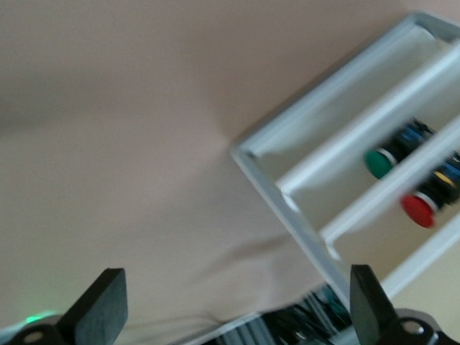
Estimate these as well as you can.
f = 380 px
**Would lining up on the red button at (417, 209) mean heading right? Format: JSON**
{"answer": true}

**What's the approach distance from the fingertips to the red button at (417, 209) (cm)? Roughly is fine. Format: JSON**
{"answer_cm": 20}

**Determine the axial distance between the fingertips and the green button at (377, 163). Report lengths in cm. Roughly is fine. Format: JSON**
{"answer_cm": 26}

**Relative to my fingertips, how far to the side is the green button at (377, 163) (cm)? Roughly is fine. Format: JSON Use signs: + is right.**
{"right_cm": 13}

